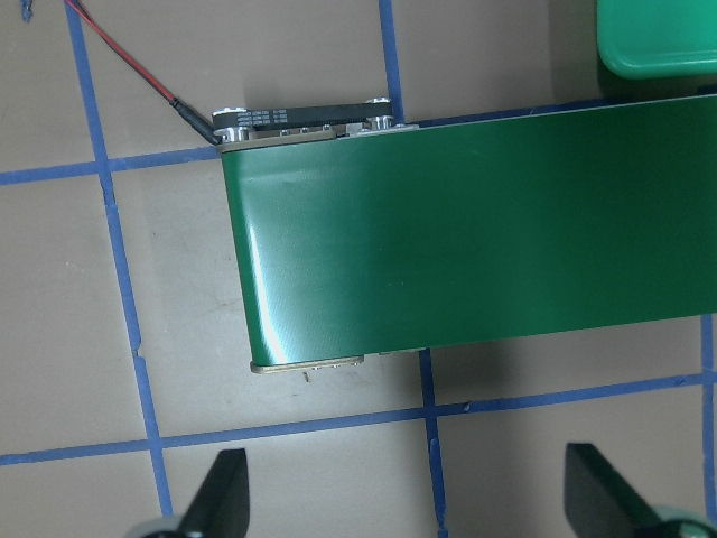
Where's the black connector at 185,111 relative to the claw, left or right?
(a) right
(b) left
(b) left
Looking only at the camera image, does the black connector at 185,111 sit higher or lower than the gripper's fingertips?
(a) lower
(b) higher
(b) higher
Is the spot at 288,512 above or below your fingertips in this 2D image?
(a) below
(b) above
(a) below
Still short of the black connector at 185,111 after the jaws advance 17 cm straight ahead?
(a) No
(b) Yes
(b) Yes
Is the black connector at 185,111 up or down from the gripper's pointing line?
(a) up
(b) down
(a) up
